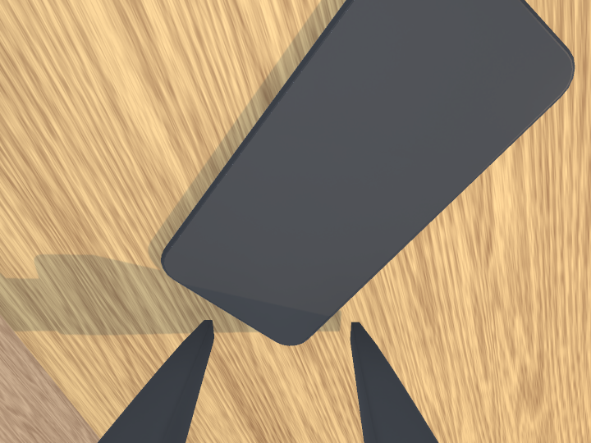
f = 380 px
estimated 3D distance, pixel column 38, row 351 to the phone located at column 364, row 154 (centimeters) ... 18.8
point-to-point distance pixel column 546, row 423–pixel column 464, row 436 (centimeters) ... 4.4
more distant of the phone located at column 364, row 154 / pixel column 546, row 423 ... pixel column 546, row 423
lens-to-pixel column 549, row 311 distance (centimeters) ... 17.9
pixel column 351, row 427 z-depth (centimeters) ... 21.5
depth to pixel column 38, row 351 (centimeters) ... 19.5
